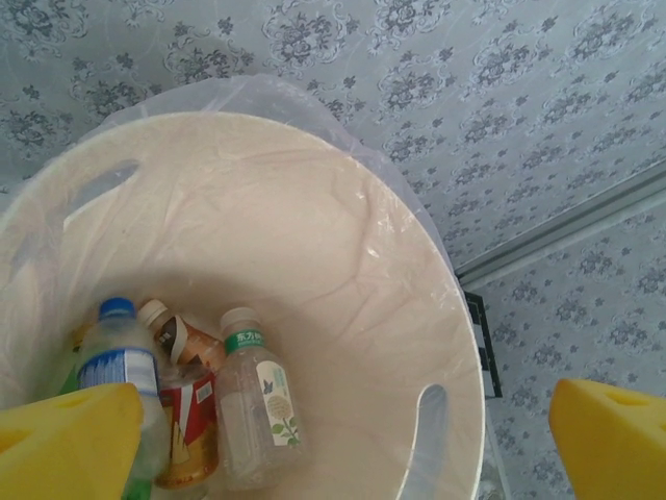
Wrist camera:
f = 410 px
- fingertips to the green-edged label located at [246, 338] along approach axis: 239 millimetres
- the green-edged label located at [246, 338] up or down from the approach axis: down
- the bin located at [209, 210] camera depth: 313 millimetres
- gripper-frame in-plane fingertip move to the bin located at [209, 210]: left: 102 millimetres / down: 36 millimetres
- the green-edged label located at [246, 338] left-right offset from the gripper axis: left: 90 millimetres
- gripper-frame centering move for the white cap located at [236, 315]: left: 106 millimetres / down: 163 millimetres
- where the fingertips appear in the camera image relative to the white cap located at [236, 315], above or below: below
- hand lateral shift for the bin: left: 102 millimetres
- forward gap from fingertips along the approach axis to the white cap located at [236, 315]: 271 millimetres
